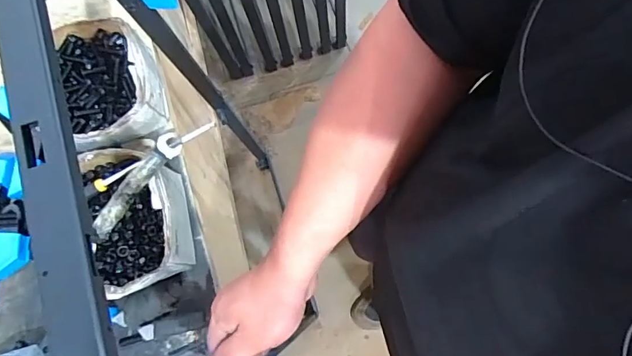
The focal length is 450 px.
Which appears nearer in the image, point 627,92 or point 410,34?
point 627,92

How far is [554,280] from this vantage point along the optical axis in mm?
226

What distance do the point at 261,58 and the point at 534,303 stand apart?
4.263ft

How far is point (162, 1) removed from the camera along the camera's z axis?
1.914ft

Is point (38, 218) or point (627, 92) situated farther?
point (38, 218)

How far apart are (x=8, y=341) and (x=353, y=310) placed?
870mm

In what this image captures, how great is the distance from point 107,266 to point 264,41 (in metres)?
1.006

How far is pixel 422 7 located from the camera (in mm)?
298

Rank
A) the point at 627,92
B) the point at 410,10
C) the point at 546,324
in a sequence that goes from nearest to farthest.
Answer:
1. the point at 627,92
2. the point at 546,324
3. the point at 410,10

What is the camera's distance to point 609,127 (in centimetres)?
17.4

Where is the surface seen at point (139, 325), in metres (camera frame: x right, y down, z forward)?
(-0.210, 0.175, 0.548)

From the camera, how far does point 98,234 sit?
519mm

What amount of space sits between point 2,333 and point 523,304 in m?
0.597

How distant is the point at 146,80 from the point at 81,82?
0.338ft

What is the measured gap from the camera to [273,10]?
136.4 centimetres

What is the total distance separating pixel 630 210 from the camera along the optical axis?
0.603ft

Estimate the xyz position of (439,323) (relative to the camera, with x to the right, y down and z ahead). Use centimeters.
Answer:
(8.1, 9.5, 29.6)

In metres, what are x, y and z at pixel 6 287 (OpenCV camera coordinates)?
(-0.381, 0.135, 0.570)

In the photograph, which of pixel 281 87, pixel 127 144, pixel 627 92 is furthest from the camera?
pixel 281 87

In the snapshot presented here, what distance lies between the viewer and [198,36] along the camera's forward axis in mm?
1414

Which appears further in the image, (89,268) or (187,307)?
(187,307)

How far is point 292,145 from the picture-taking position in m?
1.358

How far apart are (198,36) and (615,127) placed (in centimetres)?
140.1
